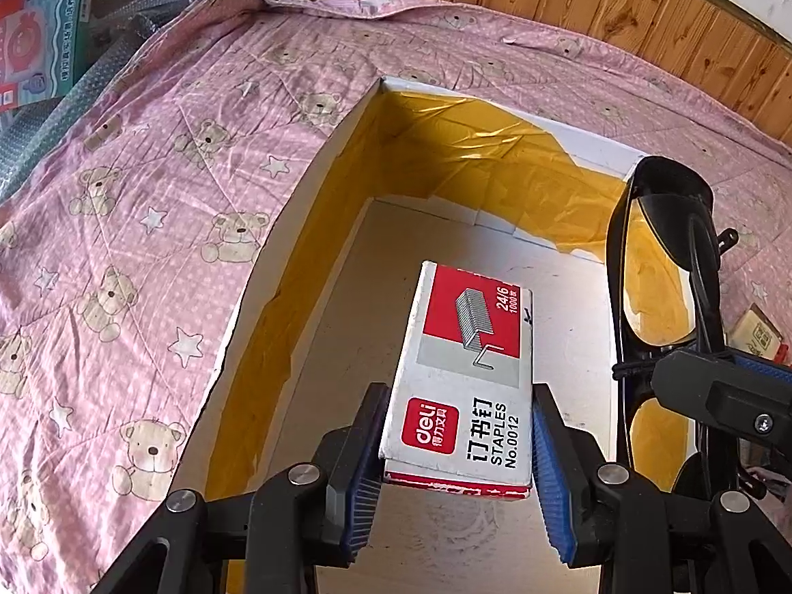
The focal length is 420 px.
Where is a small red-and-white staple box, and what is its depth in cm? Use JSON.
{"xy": [459, 431], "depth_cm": 9.8}
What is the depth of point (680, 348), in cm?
11.3
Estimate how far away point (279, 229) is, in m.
0.177
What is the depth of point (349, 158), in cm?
26.2
